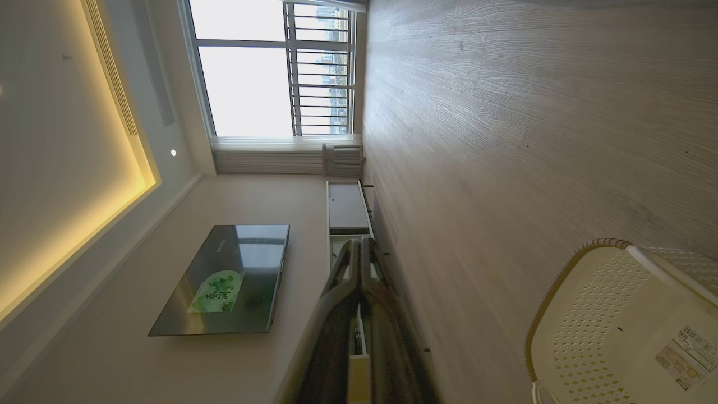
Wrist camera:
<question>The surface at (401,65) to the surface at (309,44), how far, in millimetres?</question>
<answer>Around 2464 millimetres.</answer>
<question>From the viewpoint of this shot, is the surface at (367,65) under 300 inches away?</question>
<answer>Yes</answer>
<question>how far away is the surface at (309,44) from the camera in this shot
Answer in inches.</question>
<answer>Estimated at 145 inches.</answer>
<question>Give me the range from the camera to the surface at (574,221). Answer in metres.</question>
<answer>About 0.54 metres from the camera.</answer>
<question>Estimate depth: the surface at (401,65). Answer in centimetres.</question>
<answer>Approximately 176 centimetres.</answer>
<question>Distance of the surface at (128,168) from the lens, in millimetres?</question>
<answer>Somewhere near 2930 millimetres.</answer>
